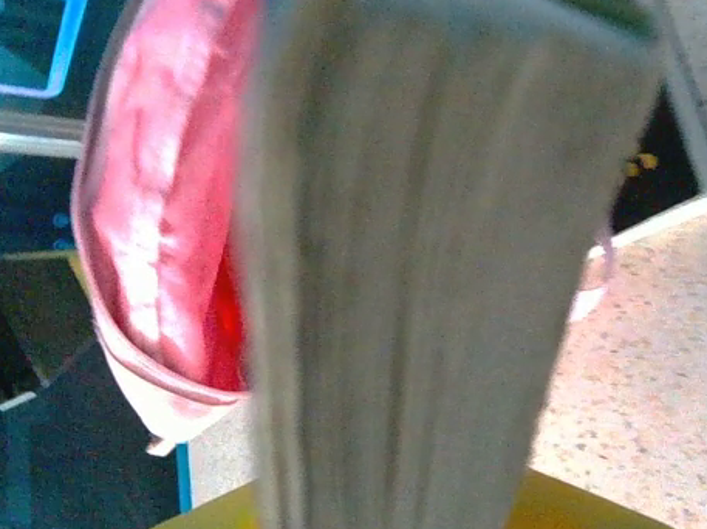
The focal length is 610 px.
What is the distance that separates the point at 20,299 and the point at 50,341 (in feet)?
0.072

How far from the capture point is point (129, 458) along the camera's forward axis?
836 millimetres

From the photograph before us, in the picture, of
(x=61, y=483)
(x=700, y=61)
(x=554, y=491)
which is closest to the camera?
(x=554, y=491)

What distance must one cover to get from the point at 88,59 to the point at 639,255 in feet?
2.288

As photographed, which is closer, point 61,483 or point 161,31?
point 161,31

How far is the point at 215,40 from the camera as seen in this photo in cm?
23.7

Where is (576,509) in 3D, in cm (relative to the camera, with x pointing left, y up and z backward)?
(-2.5, -2.8, -6.7)

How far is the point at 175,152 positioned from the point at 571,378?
203 mm

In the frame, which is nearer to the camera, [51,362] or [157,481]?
[51,362]

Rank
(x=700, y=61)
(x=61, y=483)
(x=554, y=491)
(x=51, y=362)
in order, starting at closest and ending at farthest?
(x=554, y=491)
(x=700, y=61)
(x=51, y=362)
(x=61, y=483)

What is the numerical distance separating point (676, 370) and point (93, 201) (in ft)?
0.830

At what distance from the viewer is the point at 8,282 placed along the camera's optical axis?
27.0 cm

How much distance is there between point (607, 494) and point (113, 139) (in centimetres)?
26.2

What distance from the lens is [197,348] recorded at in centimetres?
28.4

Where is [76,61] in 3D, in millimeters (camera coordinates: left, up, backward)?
(330, 243, -738)

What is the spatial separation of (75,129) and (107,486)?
1.601ft

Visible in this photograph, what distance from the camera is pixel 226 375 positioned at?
29.9 cm

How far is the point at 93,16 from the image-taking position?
0.661 meters

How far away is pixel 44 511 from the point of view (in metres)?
0.775

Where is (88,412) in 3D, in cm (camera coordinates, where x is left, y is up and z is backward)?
(34.7, -19.4, -82.6)

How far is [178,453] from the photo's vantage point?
86.0cm

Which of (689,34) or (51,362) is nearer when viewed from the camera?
(689,34)

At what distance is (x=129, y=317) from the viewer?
0.273 m
